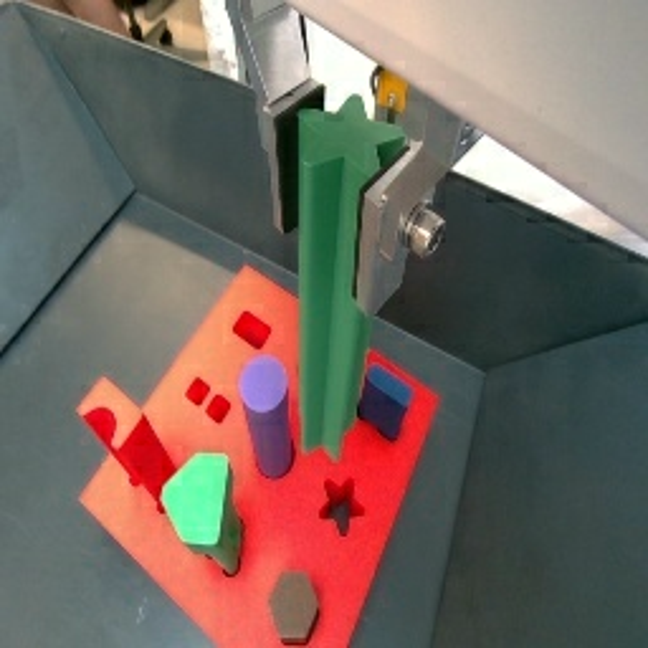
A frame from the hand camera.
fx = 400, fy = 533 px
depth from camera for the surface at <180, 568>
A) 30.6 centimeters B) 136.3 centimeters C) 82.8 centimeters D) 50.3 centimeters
A) 30.6 centimeters
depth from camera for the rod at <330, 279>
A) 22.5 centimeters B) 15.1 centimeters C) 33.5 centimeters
B) 15.1 centimeters
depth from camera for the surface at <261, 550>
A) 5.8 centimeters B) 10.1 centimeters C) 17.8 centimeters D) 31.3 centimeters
D) 31.3 centimeters
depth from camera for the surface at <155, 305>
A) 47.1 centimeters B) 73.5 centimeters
A) 47.1 centimeters
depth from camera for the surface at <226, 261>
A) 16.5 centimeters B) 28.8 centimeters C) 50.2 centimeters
C) 50.2 centimeters
